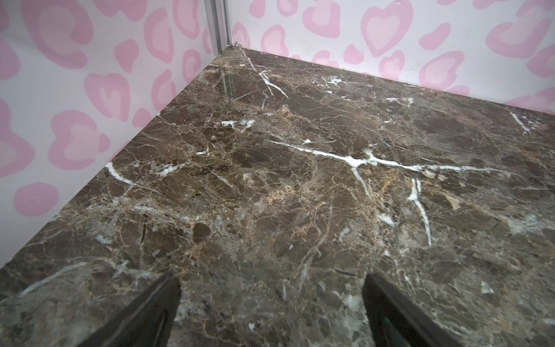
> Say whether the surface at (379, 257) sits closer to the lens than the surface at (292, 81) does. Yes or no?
yes
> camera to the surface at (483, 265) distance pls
16.6 centimeters
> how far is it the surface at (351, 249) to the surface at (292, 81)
25.2 centimeters
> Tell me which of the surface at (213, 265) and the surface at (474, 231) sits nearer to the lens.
the surface at (213, 265)
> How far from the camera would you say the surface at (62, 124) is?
20.6 centimeters
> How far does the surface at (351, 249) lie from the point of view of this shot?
16.9 centimeters
